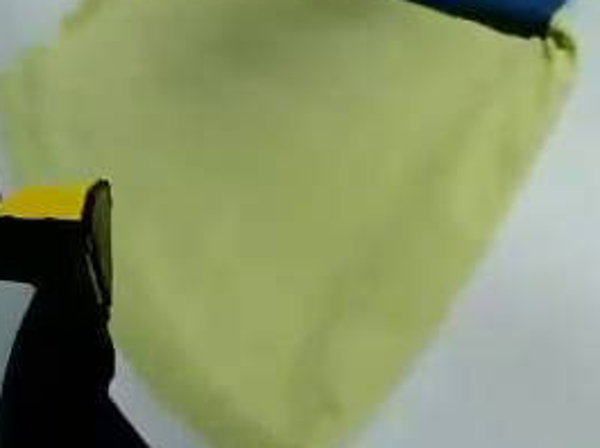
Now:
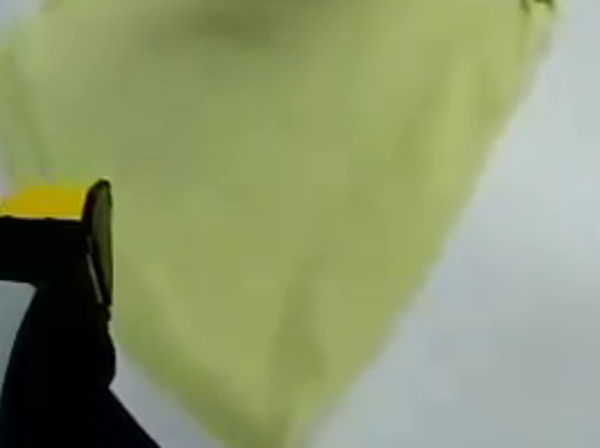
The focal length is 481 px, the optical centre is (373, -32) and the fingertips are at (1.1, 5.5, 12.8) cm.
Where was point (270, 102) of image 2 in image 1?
[289, 138]
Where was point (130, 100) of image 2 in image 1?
[147, 128]
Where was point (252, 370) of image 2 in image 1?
[267, 395]
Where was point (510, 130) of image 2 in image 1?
[531, 177]
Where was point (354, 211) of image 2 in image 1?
[373, 250]
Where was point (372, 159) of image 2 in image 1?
[391, 200]
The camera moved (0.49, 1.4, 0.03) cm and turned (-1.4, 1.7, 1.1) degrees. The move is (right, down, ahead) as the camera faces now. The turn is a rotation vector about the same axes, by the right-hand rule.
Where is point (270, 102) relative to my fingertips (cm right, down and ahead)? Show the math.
In image 1: (289, 138)
Lens distortion: too large to triangulate
Estimated depth ~ 21.4 cm
Right of the camera ~ -4.8 cm
Down from the camera ~ 6.3 cm
Offset = (right, down, depth) - fingertips = (-4.8, 6.3, 21.4) - (1.1, 5.5, 12.8) = (-5.9, 0.8, 8.6) cm
Between the fingers? no
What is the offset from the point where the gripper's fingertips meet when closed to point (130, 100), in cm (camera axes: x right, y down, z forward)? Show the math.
In image 1: (147, 128)
Lens distortion: too large to triangulate
Estimated depth ~ 23.3 cm
Right of the camera ~ -13.3 cm
Down from the camera ~ 7.3 cm
Offset = (right, down, depth) - fingertips = (-13.3, 7.3, 23.3) - (1.1, 5.5, 12.8) = (-14.4, 1.8, 10.5) cm
Between the fingers? no
